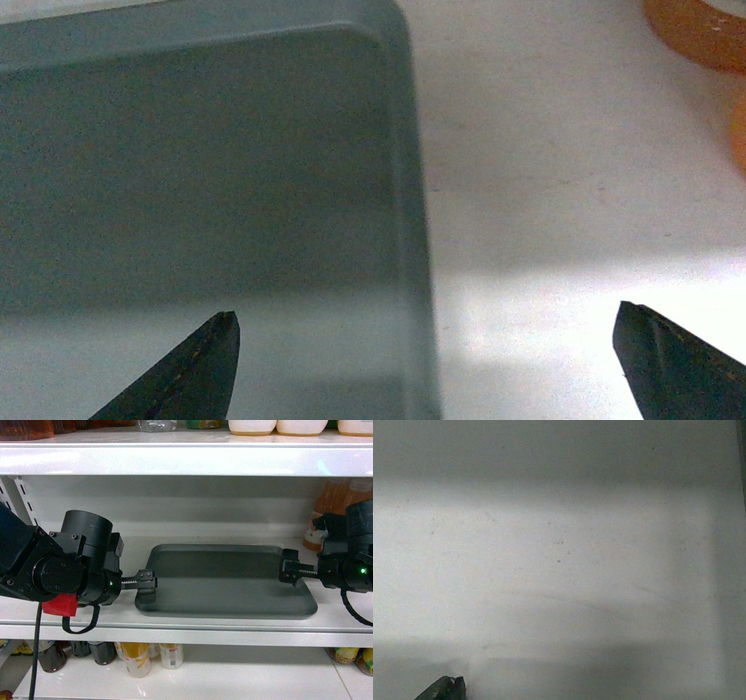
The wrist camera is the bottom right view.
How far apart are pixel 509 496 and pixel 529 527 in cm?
1.1

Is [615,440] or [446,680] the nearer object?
[446,680]

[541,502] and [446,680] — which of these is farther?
[541,502]

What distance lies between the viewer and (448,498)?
0.397 feet

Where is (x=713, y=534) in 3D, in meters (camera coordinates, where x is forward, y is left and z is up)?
(0.115, -0.043, 0.007)

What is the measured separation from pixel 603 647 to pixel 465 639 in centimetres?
3.4

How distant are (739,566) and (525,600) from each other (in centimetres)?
5.8

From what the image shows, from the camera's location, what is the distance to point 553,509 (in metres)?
0.12

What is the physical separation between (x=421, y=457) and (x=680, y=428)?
2.94 inches

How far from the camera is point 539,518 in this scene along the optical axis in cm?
11.8

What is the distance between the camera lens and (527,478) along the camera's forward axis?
0.12 meters

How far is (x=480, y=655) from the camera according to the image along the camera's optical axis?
106mm

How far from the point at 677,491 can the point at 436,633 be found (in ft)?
0.25

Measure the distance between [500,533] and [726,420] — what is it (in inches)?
2.94

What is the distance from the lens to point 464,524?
0.387 ft

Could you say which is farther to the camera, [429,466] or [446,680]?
[429,466]

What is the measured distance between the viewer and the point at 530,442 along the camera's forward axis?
4.94 inches

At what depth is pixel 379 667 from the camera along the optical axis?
106 mm

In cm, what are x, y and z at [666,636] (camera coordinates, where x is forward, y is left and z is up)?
(10.6, -2.7, -2.0)

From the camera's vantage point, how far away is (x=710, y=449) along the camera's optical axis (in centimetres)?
12.4

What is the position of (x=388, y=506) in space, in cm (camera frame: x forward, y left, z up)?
(12.1, 4.6, 1.4)
